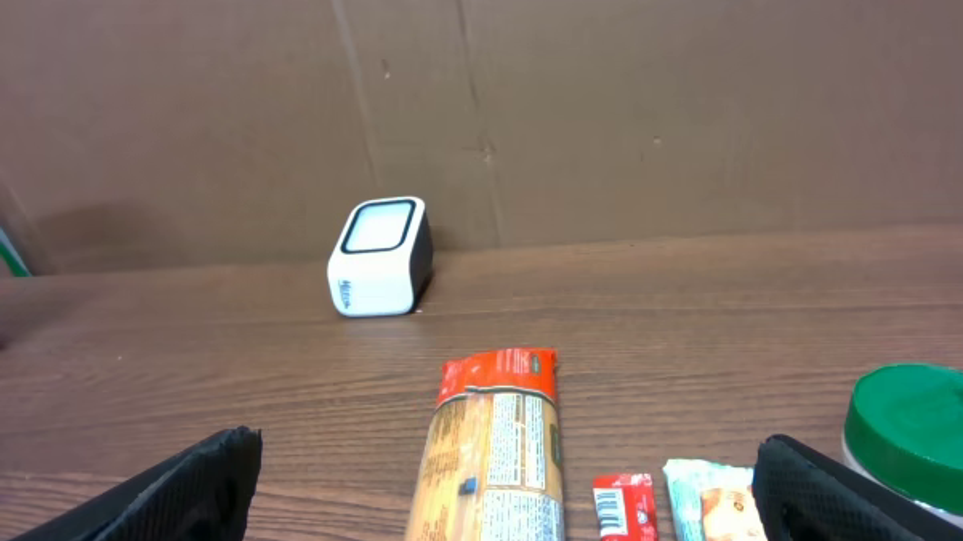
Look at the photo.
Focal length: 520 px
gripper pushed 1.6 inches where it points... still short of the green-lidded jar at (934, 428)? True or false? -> True
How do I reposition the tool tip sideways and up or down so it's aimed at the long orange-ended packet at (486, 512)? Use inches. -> 0 inches to the left, 6 inches down
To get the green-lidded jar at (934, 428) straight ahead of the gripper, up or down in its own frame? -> Down
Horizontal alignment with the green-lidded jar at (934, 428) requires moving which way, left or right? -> Right
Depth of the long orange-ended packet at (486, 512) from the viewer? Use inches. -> Approximately 10 inches
